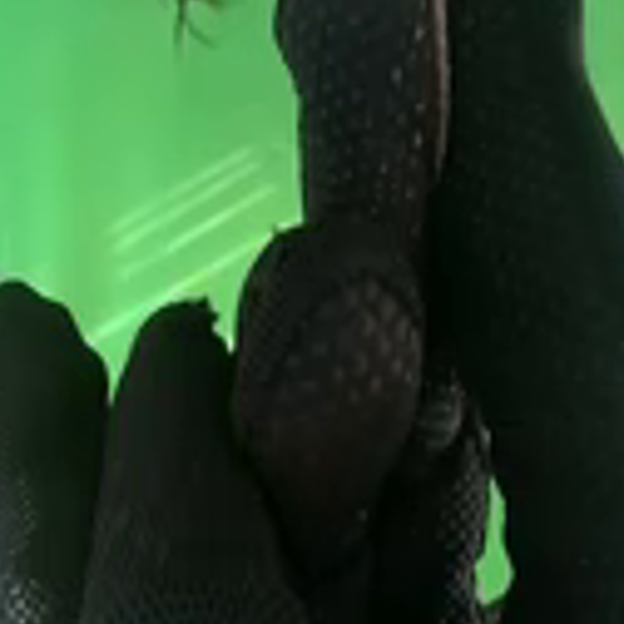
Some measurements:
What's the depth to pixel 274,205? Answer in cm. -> It's roughly 123 cm from the lens.
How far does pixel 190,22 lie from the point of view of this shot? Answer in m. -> Roughly 1.13 m.
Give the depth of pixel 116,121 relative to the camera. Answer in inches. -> 45 in from the camera.
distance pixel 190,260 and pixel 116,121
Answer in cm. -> Looks like 23 cm.
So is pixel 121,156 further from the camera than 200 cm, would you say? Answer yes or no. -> No
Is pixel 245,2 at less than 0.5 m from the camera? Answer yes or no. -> No
